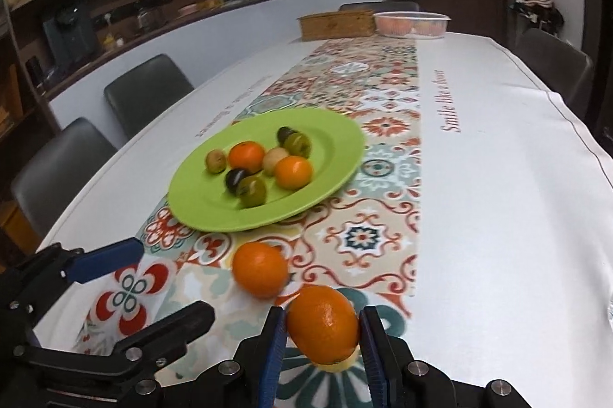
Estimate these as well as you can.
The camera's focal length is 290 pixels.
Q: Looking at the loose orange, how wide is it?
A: roughly 0.040 m
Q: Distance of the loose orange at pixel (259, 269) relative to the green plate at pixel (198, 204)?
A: Estimated: 0.133 m.
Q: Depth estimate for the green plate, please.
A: Estimated at 0.264 m.
